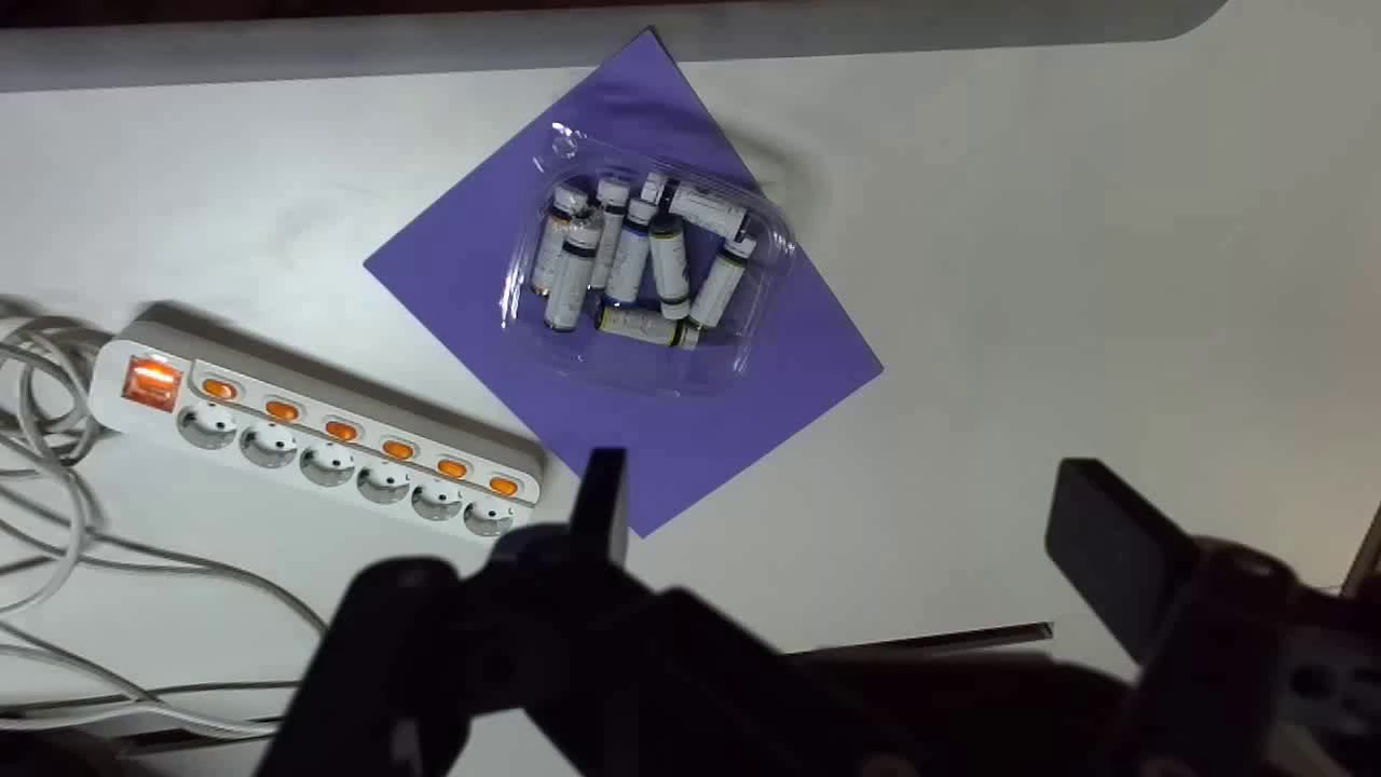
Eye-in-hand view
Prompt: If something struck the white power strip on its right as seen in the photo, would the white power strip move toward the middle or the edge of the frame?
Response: the edge

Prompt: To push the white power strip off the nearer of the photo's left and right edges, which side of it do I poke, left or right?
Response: right

